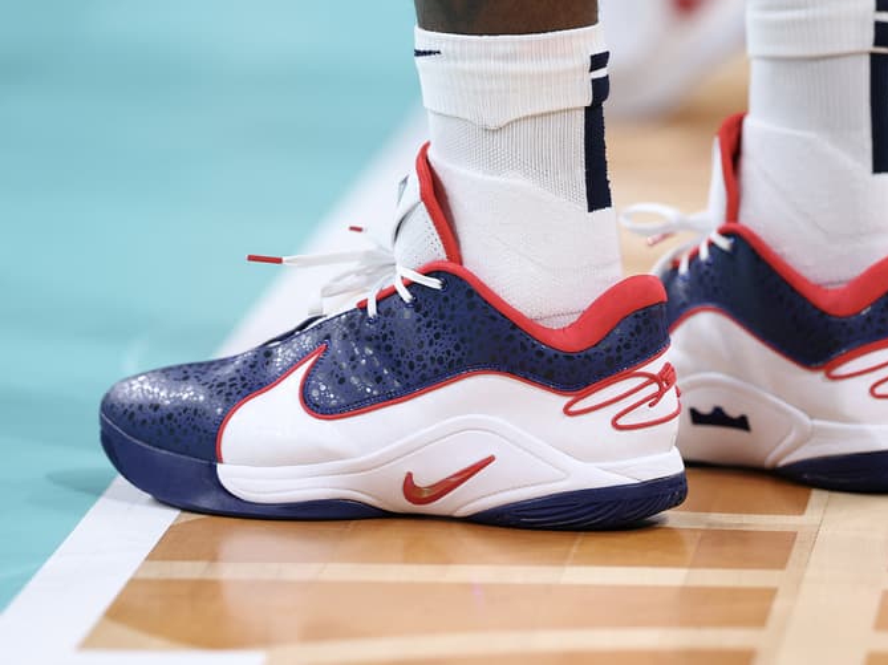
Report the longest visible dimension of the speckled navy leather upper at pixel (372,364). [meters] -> 0.32 meters
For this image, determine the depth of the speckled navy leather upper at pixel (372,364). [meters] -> 1.36 meters
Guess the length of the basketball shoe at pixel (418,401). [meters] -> 0.32 meters
